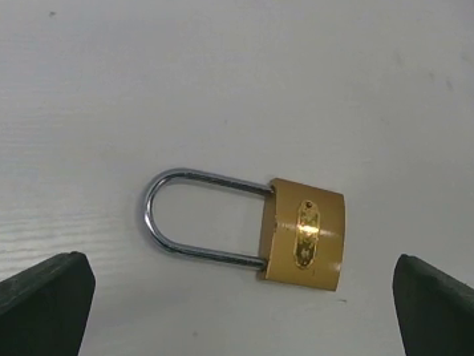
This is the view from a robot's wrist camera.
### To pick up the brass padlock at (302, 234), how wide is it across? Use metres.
Looks like 0.045 metres.

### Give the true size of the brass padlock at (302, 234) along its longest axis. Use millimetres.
About 110 millimetres.

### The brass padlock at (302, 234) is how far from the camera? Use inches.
The camera is 11.1 inches from the brass padlock at (302, 234).

